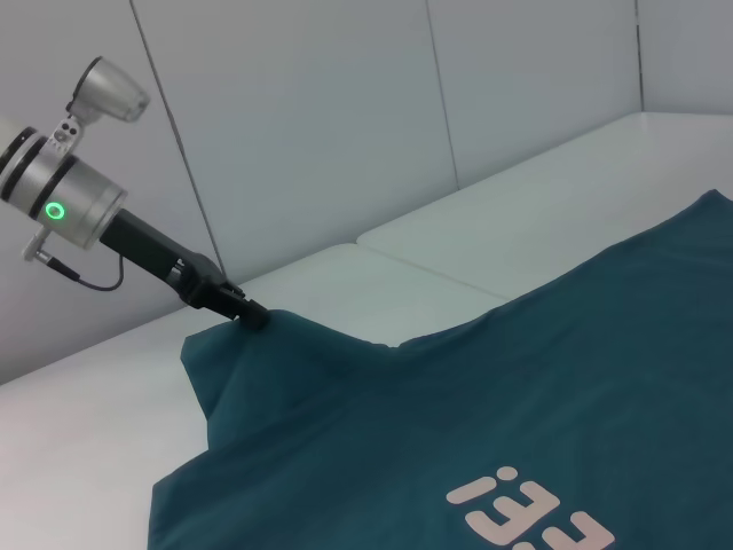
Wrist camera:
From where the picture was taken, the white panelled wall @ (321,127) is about 931 millimetres away.
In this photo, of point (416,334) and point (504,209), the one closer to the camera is point (416,334).
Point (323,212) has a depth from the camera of 967 millimetres.
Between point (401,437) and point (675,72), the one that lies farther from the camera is point (675,72).
